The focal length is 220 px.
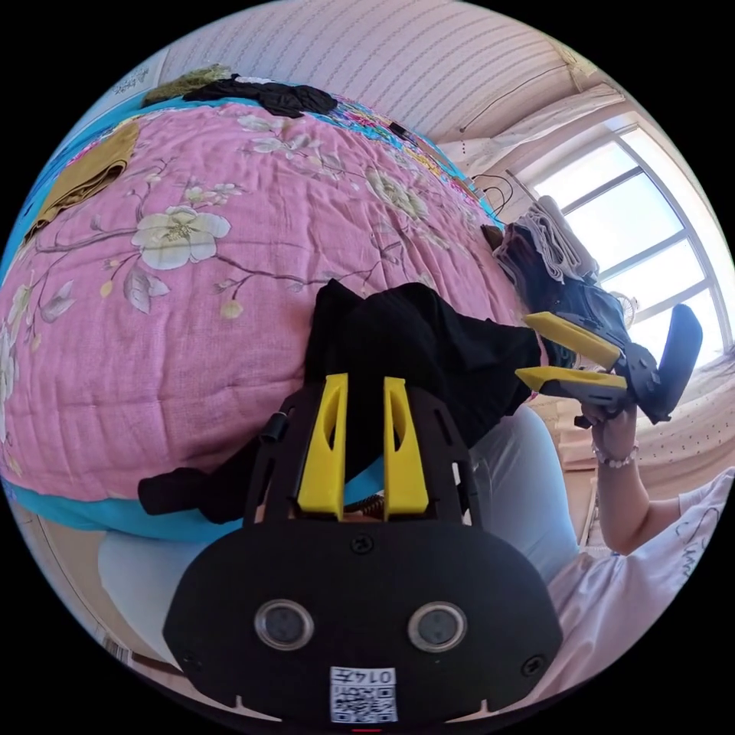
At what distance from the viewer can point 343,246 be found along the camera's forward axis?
0.883ft

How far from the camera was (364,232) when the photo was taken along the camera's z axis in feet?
0.997

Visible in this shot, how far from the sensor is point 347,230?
0.932 ft

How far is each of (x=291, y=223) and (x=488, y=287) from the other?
50.2 centimetres

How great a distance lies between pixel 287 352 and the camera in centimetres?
19.6

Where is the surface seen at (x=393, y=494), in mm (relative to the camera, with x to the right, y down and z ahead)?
(8, 39, 64)

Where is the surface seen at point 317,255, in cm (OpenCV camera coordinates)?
(-6.6, -15.1, 24.3)

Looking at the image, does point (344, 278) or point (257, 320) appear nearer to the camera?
point (257, 320)

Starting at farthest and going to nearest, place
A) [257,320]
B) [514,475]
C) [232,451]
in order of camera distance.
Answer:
[514,475] > [257,320] > [232,451]

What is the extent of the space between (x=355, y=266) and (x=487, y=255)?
2.068ft

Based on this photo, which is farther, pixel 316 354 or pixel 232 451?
pixel 316 354

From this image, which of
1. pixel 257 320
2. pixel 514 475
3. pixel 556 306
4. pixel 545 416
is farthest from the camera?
pixel 545 416

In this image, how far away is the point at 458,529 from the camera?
48mm

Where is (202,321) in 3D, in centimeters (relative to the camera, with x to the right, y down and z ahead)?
(-15.2, -4.9, 15.7)

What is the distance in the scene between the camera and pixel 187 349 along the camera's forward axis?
14.6cm

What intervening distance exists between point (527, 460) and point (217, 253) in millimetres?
646

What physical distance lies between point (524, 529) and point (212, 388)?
0.522 metres

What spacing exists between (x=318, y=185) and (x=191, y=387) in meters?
0.390

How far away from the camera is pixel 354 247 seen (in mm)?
281

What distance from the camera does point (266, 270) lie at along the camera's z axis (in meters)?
0.201

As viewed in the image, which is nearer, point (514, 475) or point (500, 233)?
point (514, 475)

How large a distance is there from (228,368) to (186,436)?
69 millimetres

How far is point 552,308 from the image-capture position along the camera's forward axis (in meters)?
0.649
